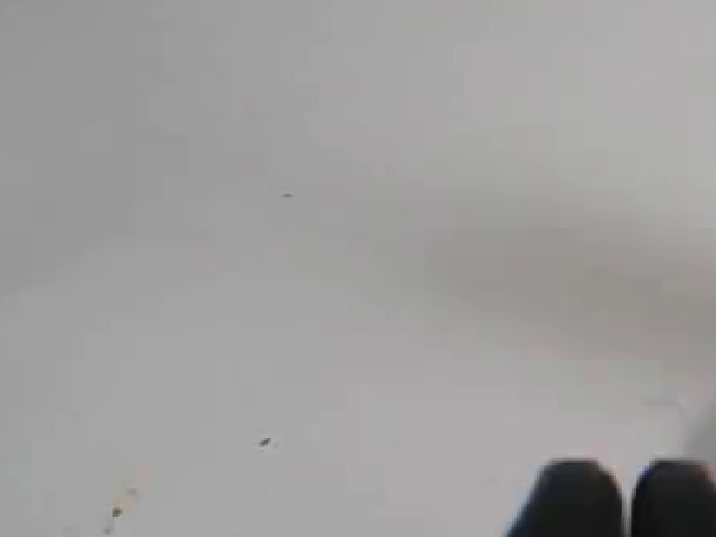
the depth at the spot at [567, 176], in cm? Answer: About 65.5 cm.
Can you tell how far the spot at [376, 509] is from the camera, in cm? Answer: About 52.7 cm.
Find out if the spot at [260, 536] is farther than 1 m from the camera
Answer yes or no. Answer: No.
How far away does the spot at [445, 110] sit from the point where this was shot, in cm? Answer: 72.4 cm or so.
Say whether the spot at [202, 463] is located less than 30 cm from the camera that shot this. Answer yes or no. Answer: No.
